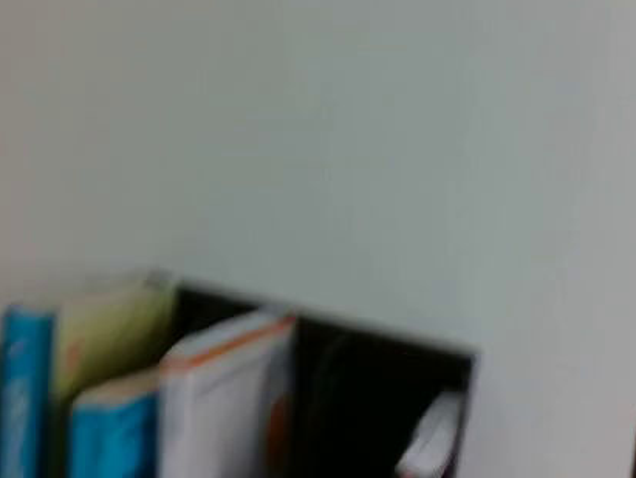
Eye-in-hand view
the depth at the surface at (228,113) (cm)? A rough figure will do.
63
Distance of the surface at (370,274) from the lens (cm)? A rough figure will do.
63
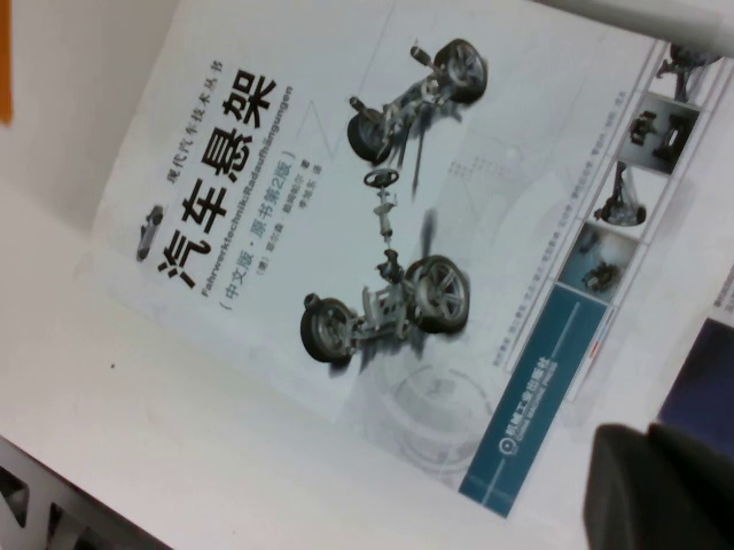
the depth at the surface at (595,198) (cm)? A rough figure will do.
27
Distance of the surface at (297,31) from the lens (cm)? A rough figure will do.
31
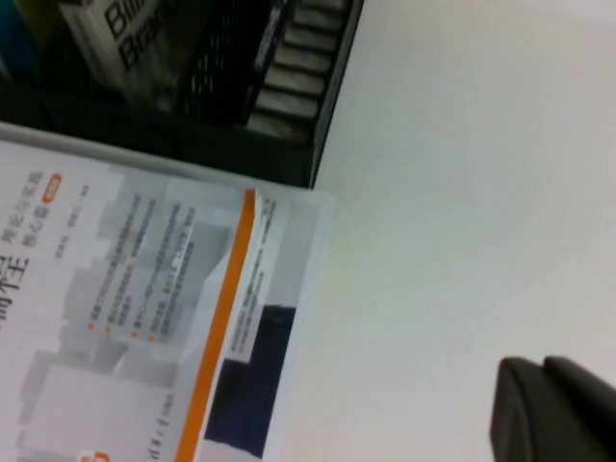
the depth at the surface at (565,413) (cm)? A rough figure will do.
9
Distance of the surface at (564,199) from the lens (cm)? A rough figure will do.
44
